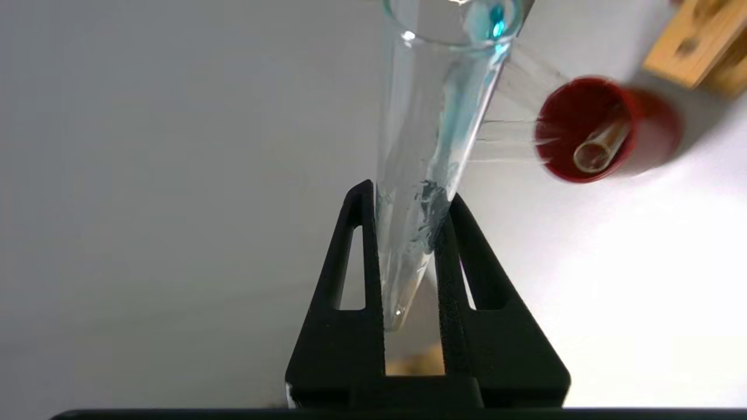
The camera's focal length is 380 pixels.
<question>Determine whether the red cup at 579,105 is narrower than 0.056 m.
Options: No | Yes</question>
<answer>No</answer>
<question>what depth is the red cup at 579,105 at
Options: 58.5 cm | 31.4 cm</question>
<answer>31.4 cm</answer>
